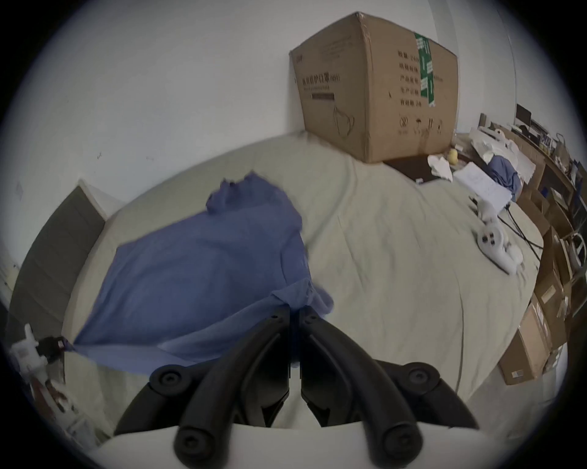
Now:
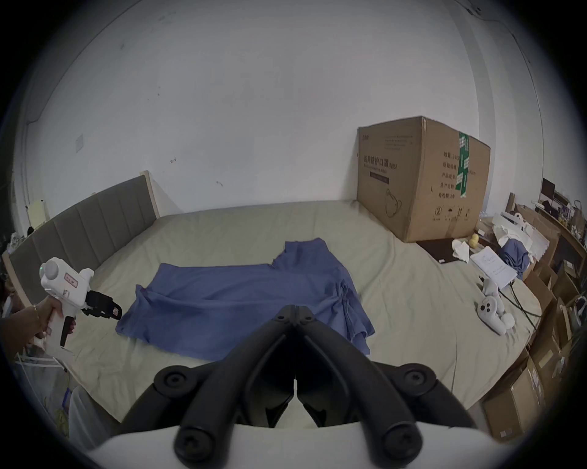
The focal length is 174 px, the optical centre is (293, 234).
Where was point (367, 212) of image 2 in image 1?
[318, 139]
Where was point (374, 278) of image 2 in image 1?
[331, 216]
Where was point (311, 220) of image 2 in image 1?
[250, 163]
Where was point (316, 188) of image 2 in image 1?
[255, 127]
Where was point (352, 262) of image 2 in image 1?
[300, 200]
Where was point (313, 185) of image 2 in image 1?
[250, 125]
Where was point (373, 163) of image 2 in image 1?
[313, 82]
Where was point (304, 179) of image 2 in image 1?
[239, 121]
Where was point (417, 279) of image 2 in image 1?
[391, 207]
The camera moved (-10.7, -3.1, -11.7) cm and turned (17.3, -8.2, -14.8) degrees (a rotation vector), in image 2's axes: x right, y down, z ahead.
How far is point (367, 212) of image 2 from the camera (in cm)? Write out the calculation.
In image 1: (318, 139)
Lens distortion: too large to triangulate
Estimated depth ≈ 90.8 cm
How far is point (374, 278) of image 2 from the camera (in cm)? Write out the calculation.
In image 1: (331, 216)
Lens distortion: too large to triangulate
Estimated depth ≈ 44.5 cm
